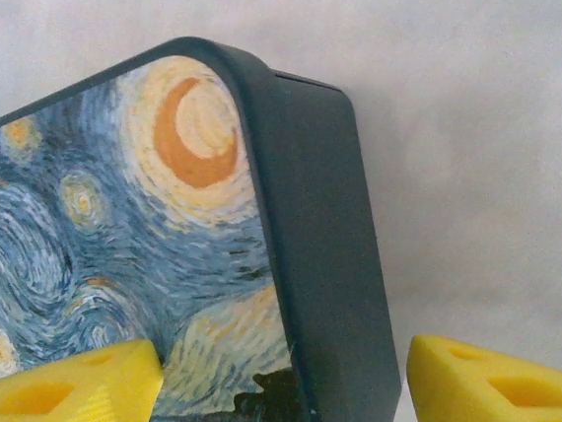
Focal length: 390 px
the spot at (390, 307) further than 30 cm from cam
No
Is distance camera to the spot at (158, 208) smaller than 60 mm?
No
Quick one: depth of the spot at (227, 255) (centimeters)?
7.5 cm
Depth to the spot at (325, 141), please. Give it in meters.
0.099 m
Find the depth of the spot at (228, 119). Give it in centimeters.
6.9 cm
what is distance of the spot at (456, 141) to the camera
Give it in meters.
0.120 m
